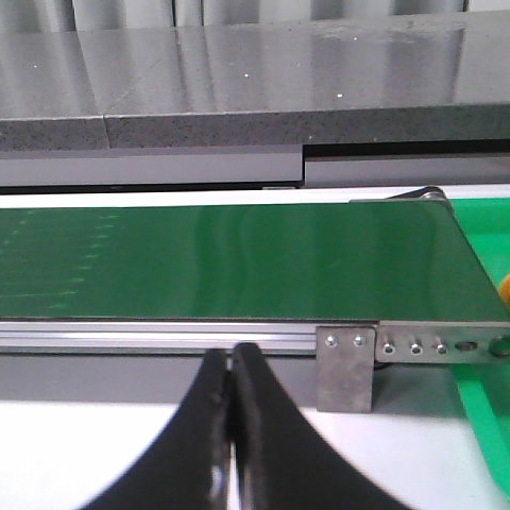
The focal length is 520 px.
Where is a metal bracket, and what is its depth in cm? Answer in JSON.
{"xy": [344, 350], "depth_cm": 30.1}
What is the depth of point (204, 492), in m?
0.06
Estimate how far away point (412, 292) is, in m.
0.31
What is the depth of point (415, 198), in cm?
41.8
